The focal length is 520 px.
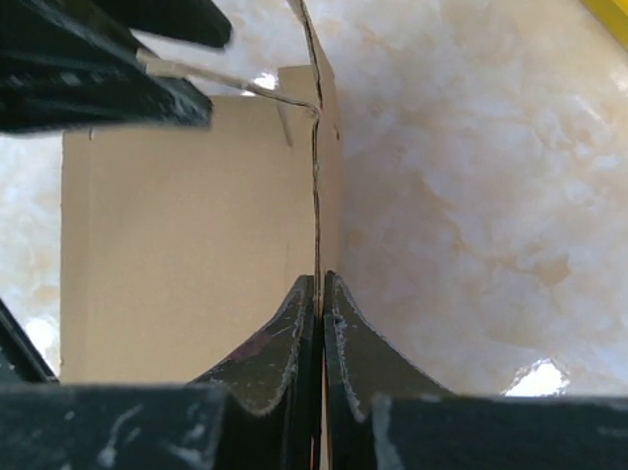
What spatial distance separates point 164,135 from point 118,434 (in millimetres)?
280

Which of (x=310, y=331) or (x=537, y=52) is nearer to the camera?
(x=310, y=331)

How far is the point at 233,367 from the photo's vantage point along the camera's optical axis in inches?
3.35

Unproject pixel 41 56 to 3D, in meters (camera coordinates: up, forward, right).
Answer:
(0.061, 0.176, -0.092)

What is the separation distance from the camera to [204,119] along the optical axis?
20.4 centimetres

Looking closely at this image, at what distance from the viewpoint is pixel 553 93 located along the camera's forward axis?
11.05 inches

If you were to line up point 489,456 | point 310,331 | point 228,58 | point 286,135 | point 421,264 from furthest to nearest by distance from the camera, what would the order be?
point 228,58 > point 421,264 > point 286,135 > point 310,331 > point 489,456

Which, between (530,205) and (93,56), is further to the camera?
(530,205)

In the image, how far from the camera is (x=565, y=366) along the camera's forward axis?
0.28 meters

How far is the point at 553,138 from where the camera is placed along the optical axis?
280mm

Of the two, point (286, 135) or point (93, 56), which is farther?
point (286, 135)

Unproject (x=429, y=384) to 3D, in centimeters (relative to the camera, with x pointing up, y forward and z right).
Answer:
(-2.2, 7.8, 1.7)

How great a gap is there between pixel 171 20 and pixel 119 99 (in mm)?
56

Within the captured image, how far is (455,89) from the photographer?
11.60 inches

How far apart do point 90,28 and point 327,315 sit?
12.4 cm

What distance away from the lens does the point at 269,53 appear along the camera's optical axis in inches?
12.77

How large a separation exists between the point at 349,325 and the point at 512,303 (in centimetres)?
20.6

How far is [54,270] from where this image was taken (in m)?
0.36

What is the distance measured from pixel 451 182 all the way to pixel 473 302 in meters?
0.07

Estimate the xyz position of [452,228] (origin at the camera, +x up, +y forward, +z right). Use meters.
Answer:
(0.004, 0.292, 0.079)

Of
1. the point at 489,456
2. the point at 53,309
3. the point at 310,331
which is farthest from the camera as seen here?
the point at 53,309

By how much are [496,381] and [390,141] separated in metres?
0.15

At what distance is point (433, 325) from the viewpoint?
29.3 cm
